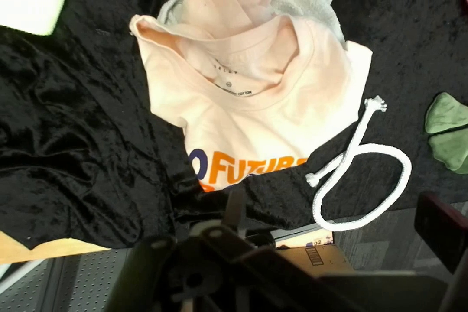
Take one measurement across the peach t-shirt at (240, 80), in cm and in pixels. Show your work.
Physical size ≈ 23.9 cm
Edges: (150, 108), (357, 44)
Size in pixels = √((357 − 150)² + (108 − 44)²) = 217 px
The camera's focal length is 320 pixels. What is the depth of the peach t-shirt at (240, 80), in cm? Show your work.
Distance = focal length × physical size ÷ size in pixels = 320 × 23.9 ÷ 217 = 35.2 cm
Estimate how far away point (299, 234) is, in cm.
108.0
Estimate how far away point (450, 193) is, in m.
0.618
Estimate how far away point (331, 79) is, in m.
0.318
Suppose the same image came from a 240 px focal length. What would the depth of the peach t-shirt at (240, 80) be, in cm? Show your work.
Distance = focal length × physical size ÷ size in pixels = 240 × 23.9 ÷ 217 = 26.4 cm
